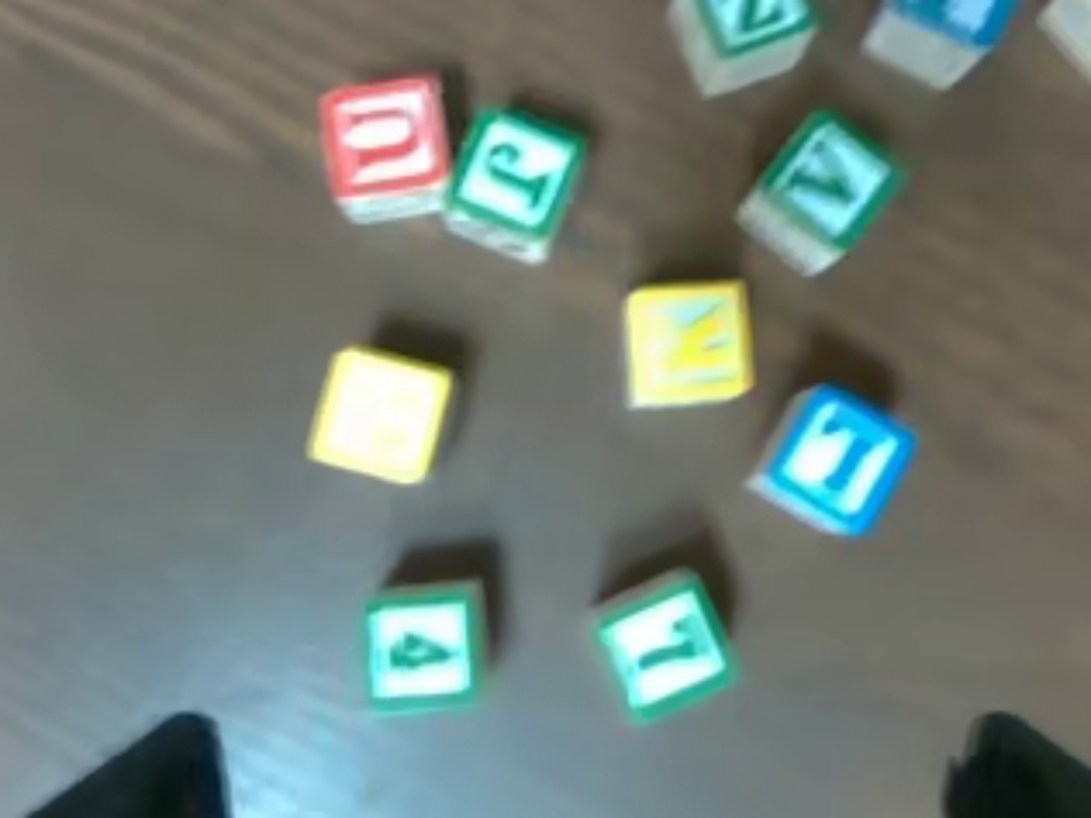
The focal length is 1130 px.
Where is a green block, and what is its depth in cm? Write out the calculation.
Position in the image: (661, 636)
Edges: (640, 589), (690, 702)
Span in the image = √((690 − 640)² + (702 − 589)²) = 124 px
True span ≈ 3.2 cm
Depth = focal length × true span ÷ span in the image = 1130 × 3.2 ÷ 124 = 29.2 cm
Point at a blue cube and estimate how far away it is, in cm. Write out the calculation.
Position in the image: (837, 457)
Edges: (804, 520), (865, 404)
Span in the image = √((865 − 804)² + (520 − 404)²) = 131 px
True span ≈ 3.5 cm
Depth = focal length × true span ÷ span in the image = 1130 × 3.5 ÷ 131 = 30.2 cm
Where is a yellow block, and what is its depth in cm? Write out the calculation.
Position in the image: (384, 402)
Edges: (323, 400), (440, 431)
Span in the image = √((440 − 323)² + (431 − 400)²) = 121 px
True span ≈ 3.2 cm
Depth = focal length × true span ÷ span in the image = 1130 × 3.2 ÷ 121 = 29.9 cm
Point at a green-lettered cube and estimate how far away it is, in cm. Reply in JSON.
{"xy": [747, 18], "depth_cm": 30.8}
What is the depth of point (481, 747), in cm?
31.9
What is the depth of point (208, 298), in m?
0.33
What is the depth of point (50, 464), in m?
0.32
